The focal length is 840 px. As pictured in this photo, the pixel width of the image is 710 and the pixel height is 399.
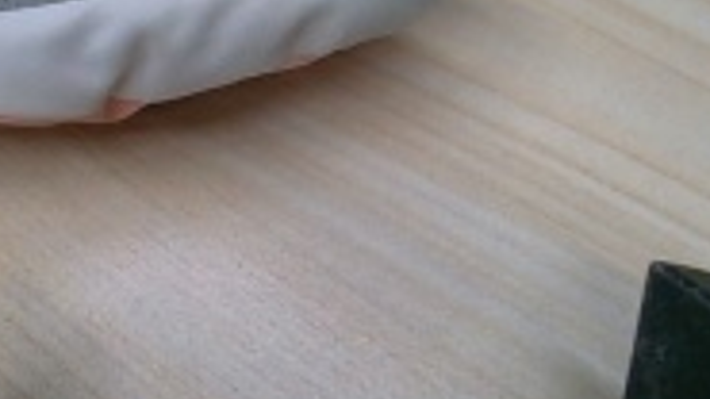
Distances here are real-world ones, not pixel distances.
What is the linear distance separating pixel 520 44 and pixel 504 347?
0.174 ft

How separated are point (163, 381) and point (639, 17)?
98 millimetres

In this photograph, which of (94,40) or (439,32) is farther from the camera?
(439,32)

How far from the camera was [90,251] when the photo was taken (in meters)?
0.112

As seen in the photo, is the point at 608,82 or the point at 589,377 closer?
the point at 589,377

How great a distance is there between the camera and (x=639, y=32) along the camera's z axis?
14.6 cm

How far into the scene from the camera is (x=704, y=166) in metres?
0.133

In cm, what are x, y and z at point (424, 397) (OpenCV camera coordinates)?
(0.8, 2.5, 10.8)

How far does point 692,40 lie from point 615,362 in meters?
0.060

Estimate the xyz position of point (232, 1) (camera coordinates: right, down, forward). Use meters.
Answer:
(-0.016, -0.025, 0.106)

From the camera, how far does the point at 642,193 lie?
129 millimetres

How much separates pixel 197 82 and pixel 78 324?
3.6 centimetres

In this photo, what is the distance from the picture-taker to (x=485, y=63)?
138 millimetres

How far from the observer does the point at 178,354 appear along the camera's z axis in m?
0.106

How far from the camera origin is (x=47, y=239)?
11.2cm

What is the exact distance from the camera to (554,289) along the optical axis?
4.66 inches

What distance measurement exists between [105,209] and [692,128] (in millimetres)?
89

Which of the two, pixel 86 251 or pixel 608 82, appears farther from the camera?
pixel 608 82

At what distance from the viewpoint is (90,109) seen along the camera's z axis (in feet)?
0.351

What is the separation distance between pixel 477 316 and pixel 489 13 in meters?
0.055

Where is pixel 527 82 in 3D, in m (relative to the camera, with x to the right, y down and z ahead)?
(0.026, -0.018, 0.137)
